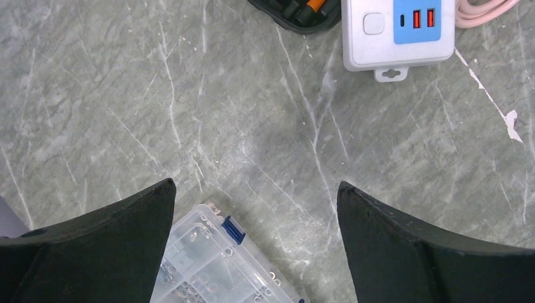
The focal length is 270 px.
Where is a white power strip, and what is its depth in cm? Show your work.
Position in the image: (398, 31)
Opposite edges: (343, 41), (453, 41)
Span in pixels = 453 - 343 = 110 px
Real span ≈ 8.1 cm
Distance = focal length * real span / span in pixels = 270 * 8.1 / 110 = 19.9 cm
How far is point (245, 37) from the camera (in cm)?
27.6
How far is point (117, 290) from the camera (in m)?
0.091
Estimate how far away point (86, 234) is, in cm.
7.5
